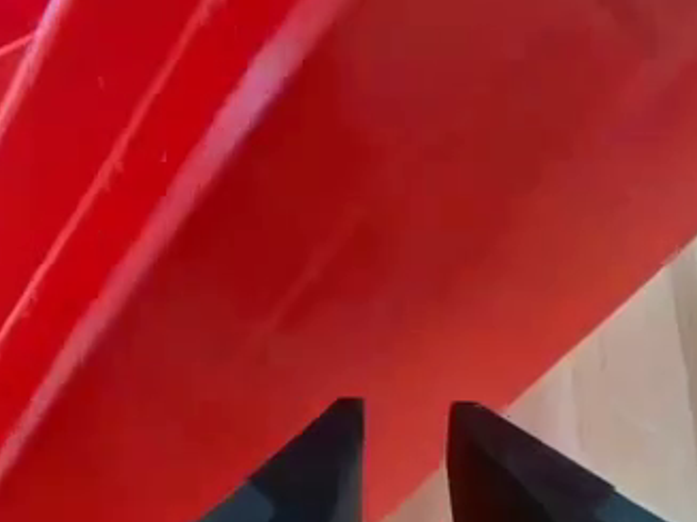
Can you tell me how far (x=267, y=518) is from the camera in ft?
0.21

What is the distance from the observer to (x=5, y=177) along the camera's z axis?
0.544ft

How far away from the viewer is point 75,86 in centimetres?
15.8

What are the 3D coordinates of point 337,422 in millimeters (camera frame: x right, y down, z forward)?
(-2, 22, 92)

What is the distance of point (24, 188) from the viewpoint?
169 mm

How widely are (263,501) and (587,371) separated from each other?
0.18 metres

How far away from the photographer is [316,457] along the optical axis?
8.1 cm

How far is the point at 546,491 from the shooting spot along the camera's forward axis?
72 mm

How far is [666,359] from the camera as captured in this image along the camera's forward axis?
0.22 m

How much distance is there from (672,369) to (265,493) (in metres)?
0.18

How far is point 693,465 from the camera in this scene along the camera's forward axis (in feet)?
0.66

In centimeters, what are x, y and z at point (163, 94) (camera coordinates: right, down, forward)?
(-4.3, -3.8, 16.3)

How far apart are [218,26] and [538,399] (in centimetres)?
15.3

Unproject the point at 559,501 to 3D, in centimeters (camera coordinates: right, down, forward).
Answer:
(2.2, 2.5, 6.9)

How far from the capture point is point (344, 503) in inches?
2.83
